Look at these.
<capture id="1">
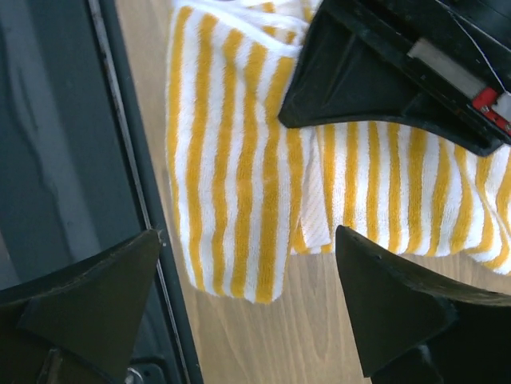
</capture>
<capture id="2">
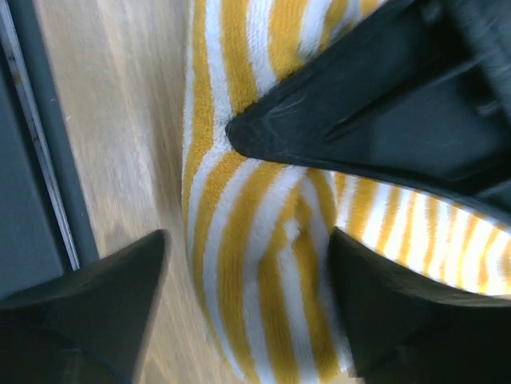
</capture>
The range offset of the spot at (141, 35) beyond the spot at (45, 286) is 2.3 inches.
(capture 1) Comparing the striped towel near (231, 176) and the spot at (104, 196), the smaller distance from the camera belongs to the striped towel near (231, 176).
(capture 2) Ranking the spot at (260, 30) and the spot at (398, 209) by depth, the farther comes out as the spot at (398, 209).
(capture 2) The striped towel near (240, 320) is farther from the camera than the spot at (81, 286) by 1.8 inches.
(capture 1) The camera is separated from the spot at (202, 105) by 8.2 inches.
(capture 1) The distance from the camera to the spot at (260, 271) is 8.8 inches.
